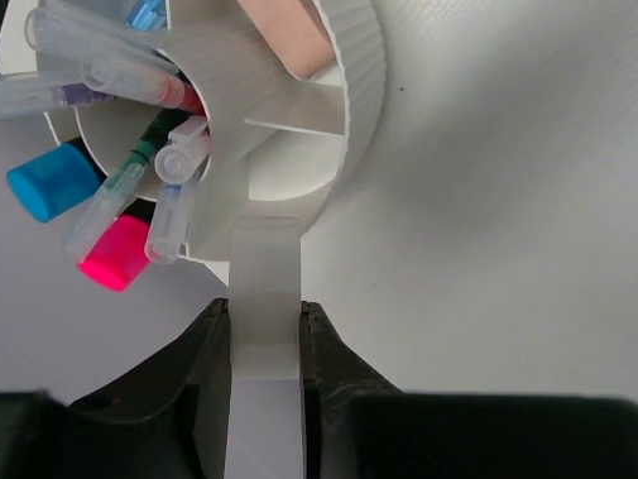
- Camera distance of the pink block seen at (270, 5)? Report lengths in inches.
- 8.0 inches
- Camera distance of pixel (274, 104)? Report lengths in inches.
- 8.3 inches
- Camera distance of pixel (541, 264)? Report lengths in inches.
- 11.3 inches
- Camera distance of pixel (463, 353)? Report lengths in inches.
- 13.1 inches
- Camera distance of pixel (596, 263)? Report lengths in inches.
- 10.9 inches
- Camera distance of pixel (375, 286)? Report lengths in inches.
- 13.0 inches
